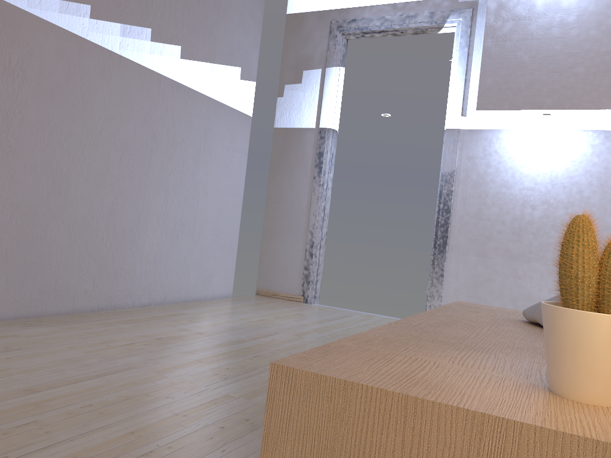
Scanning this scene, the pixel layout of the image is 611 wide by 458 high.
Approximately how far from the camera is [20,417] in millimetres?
1246

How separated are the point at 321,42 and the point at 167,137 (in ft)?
5.15

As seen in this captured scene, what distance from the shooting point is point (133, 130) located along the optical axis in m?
2.82

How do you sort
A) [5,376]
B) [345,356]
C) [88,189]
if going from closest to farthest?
[345,356]
[5,376]
[88,189]

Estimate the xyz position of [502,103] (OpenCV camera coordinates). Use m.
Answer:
(1.18, -0.75, 3.17)

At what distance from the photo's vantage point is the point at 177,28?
120 inches

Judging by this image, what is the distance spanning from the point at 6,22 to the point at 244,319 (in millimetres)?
1782

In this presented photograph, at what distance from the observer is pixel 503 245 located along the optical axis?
333 centimetres

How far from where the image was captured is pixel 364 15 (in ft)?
12.6

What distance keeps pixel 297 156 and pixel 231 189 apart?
2.07ft

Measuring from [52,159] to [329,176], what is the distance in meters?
2.03

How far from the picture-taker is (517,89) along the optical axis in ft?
10.3

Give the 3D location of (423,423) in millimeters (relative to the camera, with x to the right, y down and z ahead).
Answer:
(153, 252, 685)

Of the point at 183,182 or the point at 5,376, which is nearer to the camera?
the point at 5,376

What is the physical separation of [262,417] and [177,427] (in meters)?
0.24

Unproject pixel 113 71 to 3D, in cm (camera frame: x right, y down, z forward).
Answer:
(-97, -79, 266)

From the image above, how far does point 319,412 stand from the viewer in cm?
75

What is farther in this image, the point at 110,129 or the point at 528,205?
the point at 528,205

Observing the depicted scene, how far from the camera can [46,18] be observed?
2311 millimetres

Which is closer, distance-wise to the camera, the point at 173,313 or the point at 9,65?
the point at 9,65

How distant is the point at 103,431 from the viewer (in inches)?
48.0

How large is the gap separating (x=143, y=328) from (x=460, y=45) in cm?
267

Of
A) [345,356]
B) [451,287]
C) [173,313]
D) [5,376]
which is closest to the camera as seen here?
[345,356]
